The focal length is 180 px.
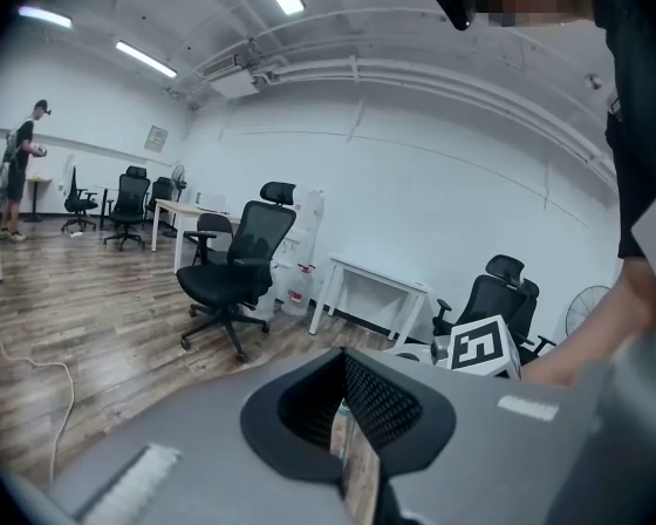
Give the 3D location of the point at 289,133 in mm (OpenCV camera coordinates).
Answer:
(-556, -1829, 2169)

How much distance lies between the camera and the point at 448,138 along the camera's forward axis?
58.48 inches

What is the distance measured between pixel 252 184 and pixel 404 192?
2114 millimetres

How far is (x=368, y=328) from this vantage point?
195.0cm

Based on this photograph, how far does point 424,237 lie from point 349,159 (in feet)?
4.03

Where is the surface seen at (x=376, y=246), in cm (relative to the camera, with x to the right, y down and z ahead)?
(52.6, -17.3, 187.1)

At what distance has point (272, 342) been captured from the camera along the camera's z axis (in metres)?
1.31

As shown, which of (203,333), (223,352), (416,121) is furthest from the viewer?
(416,121)

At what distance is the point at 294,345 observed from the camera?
1.36 meters

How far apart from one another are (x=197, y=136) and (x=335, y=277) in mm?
4353

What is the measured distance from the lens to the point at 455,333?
159 mm

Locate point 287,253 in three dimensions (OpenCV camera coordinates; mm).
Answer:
(-450, -98, 1950)

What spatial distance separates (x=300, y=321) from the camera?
1736 mm

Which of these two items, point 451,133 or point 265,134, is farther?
point 265,134

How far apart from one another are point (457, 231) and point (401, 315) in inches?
42.66

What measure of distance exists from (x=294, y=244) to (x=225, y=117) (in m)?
3.19

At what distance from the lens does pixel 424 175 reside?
162.2cm

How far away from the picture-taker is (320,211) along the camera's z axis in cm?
202.3

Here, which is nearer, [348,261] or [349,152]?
[348,261]

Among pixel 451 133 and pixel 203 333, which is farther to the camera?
pixel 451 133

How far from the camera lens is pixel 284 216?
1.30 meters

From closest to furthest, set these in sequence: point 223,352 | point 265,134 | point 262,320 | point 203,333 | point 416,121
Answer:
point 223,352 → point 203,333 → point 262,320 → point 416,121 → point 265,134

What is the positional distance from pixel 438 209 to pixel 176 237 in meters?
4.49
